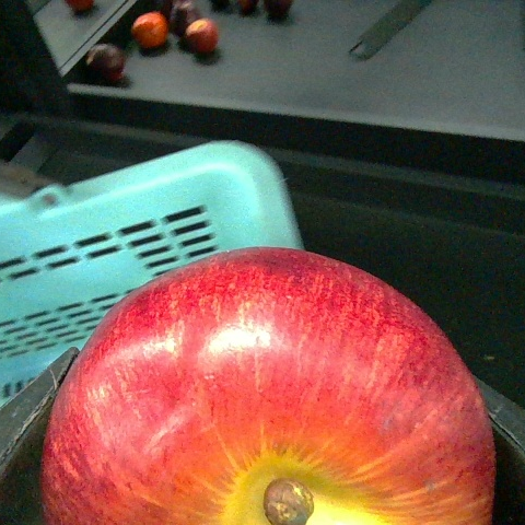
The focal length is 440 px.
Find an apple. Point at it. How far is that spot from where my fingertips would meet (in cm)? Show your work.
Where the fingertips would meet: at (252, 365), depth: about 10.0 cm
Apple: at (265, 385), depth: about 6.0 cm
Ahead = object depth - fingertip depth = 6.0 - 10.0 = -4.0 cm
Right of the fingertips: about -0.1 cm
Down from the fingertips: about -0.6 cm
Total distance = sqrt(ahead^2 + right^2 + down^2) = sqrt((-4.0)^2 + (-0.1)^2 + (-0.6)^2) = 4.0 cm
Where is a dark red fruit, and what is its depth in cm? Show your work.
Location: (104, 59)
Opposite edges: (91, 49), (123, 72)
Size in pixels = sqrt((123 - 91)^2 + (72 - 49)^2) = 39 px
Real size: about 8.9 cm
Distance = focal length * real size / size in pixels = 440 * 8.9 / 39 = 100.4 cm
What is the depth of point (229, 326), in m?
0.062
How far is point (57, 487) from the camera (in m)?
0.065
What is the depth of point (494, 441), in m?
0.071
